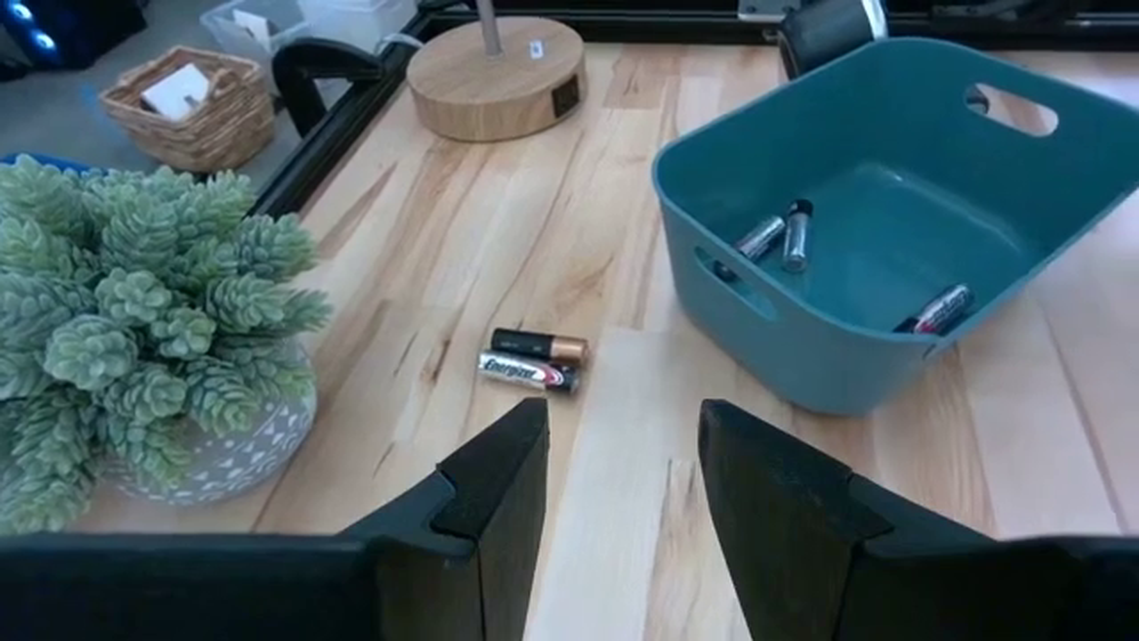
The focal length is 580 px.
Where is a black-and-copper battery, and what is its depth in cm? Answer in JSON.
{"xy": [773, 225], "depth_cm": 32.1}
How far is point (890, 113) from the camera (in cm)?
33.3
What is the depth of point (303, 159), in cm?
40.4
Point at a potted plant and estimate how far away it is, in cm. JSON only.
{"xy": [161, 397], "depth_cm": 18.2}
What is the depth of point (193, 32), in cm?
271.9
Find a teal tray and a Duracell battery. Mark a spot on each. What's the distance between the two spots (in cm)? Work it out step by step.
Teal tray: at (954, 198), depth ≈ 33.0 cm
Duracell battery: at (527, 344), depth ≈ 28.7 cm
Offset in the image plane ≈ 25.7 cm
Depth offset = 33.0 - 28.7 = 4.3 cm
Straight-line distance = √(offset in the image plane² + depth offset²) = √(25.7² + 4.3²) = 26.1 cm
